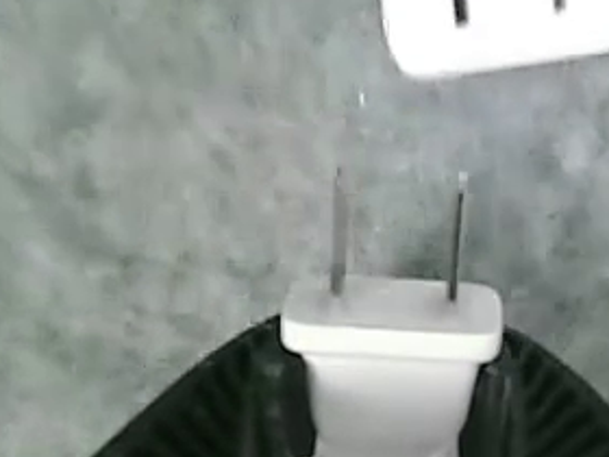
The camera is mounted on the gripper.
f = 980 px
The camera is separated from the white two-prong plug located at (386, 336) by 12.1 cm.
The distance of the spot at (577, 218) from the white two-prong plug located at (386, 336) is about 4.9 cm.
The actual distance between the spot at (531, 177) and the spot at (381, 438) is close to 5.0 cm.
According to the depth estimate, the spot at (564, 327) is 16.2 cm from the camera.
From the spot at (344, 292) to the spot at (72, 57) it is 5.4 cm.
